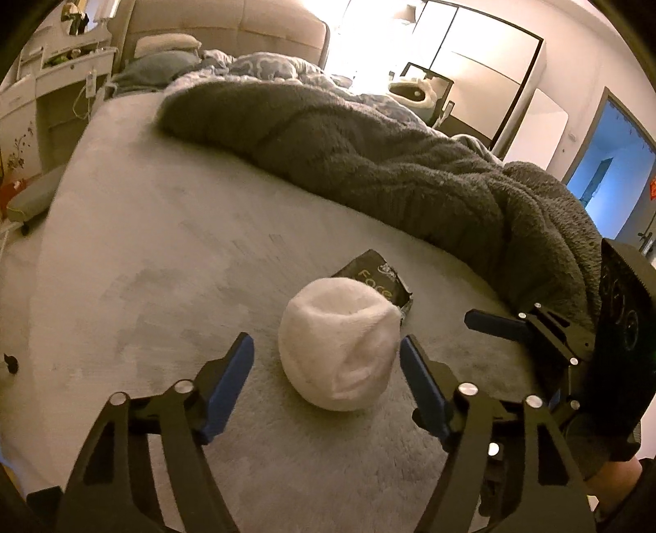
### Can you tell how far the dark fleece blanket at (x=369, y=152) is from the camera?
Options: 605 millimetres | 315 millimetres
315 millimetres

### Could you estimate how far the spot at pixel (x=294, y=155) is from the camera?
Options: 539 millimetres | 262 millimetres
262 millimetres

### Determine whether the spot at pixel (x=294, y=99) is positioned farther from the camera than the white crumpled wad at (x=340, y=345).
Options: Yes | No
Yes

